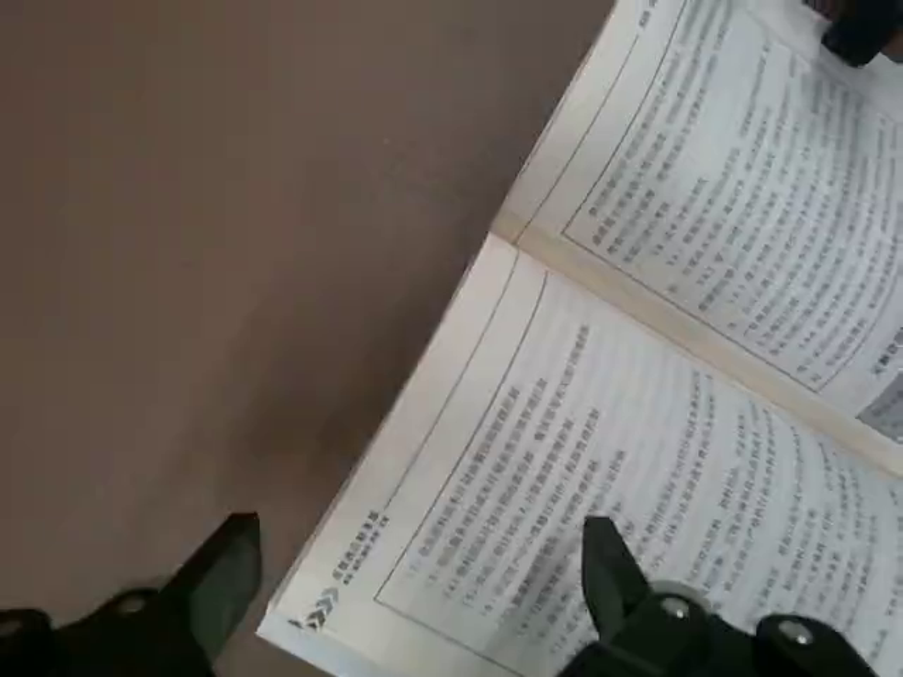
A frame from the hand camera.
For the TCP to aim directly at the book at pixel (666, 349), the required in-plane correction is 0.083m right and 0.044m up.
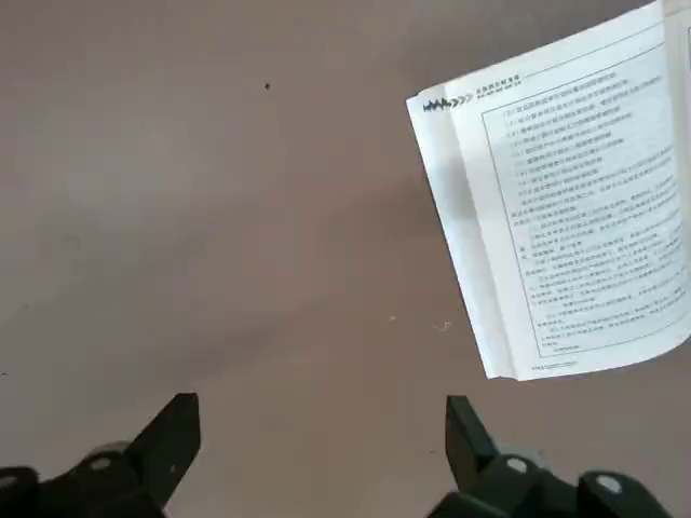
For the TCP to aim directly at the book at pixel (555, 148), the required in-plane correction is 0.137m right and 0.109m up.
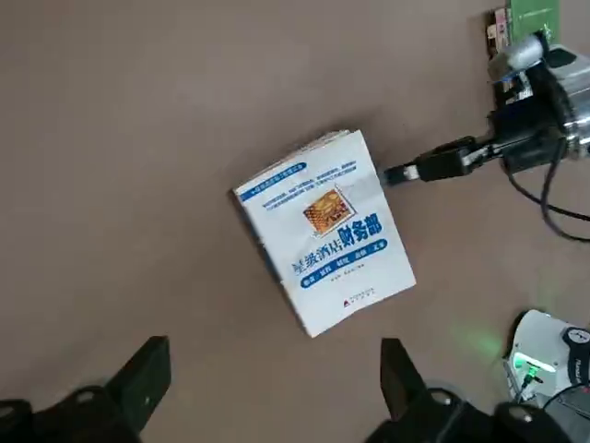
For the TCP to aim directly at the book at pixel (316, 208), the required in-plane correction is 0.029m right and 0.035m up.
